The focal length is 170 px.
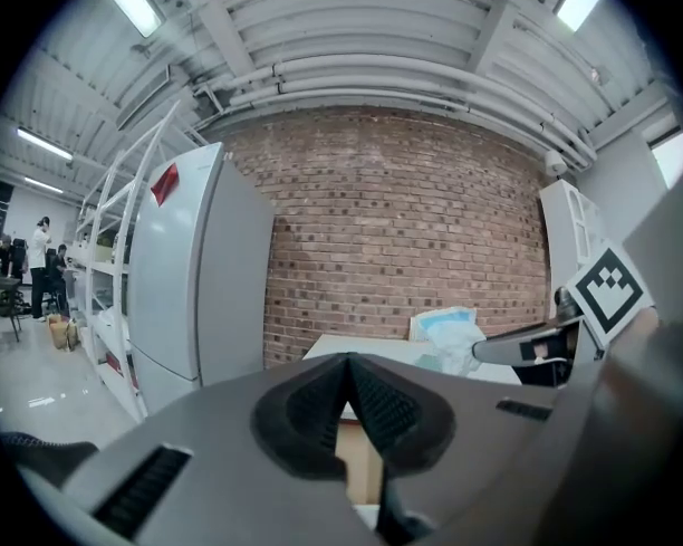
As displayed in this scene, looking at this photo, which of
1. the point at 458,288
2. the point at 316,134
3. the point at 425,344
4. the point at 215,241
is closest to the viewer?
the point at 215,241

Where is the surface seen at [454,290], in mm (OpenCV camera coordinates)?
(698, 110, 918)

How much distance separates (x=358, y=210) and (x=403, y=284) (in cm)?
52.4

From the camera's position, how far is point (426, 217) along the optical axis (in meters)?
0.964

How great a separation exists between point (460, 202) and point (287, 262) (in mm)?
1214

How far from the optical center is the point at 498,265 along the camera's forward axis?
89.9 centimetres

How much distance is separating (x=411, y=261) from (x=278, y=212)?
2.956 feet

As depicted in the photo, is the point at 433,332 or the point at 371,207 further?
the point at 371,207

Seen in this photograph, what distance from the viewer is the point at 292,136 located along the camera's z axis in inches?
42.70

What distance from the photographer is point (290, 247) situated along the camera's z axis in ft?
3.345

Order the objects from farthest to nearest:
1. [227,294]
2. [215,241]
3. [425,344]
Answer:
[425,344] → [227,294] → [215,241]

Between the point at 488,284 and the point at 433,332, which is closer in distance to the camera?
the point at 433,332

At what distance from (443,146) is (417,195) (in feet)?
1.789

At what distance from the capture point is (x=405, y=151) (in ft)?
3.297

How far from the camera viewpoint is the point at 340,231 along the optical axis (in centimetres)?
100.1

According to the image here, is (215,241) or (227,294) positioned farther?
(227,294)

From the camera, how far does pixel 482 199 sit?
36.89 inches

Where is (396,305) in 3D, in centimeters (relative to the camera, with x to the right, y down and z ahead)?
(32.2, 19.0, 94.4)

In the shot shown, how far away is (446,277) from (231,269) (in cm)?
114.8

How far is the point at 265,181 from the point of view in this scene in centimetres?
107.1

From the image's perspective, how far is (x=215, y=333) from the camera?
0.553 m

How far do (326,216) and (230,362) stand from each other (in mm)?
943

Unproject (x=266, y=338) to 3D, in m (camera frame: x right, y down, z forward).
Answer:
(-0.484, 0.423, 0.990)
